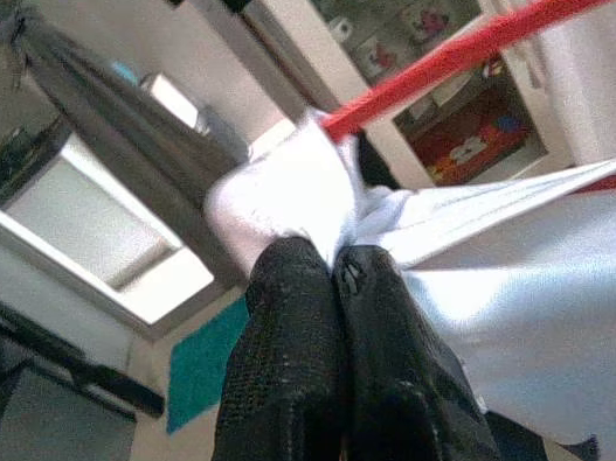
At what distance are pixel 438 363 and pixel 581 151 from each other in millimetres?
633

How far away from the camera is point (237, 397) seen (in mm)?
61

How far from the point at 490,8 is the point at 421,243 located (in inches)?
35.28

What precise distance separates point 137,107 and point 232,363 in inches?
44.25

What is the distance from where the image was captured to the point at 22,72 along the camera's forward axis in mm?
1033

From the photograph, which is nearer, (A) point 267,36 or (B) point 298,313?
(B) point 298,313

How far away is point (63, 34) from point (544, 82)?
0.963 meters

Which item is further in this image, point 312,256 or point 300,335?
point 312,256

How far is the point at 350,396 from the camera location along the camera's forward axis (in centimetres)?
6.2

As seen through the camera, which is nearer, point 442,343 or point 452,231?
point 442,343

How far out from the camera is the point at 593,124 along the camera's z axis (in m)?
0.566

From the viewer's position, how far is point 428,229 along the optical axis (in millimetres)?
98

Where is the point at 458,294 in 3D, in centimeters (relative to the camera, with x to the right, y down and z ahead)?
(3.0, 1.3, 9.5)

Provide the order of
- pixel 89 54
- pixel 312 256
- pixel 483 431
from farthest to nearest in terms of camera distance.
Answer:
pixel 89 54
pixel 312 256
pixel 483 431

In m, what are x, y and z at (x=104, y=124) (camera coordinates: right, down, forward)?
(-0.471, -0.246, 1.074)

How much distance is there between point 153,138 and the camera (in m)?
1.110

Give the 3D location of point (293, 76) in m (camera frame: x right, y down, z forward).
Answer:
(-0.012, -0.127, 0.390)

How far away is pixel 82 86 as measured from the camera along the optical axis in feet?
3.378

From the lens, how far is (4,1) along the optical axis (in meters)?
0.976

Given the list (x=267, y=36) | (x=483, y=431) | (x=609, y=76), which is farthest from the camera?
(x=609, y=76)

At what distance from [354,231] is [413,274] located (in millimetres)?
15

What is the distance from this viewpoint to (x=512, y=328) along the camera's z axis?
0.095m

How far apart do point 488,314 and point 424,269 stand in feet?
0.048
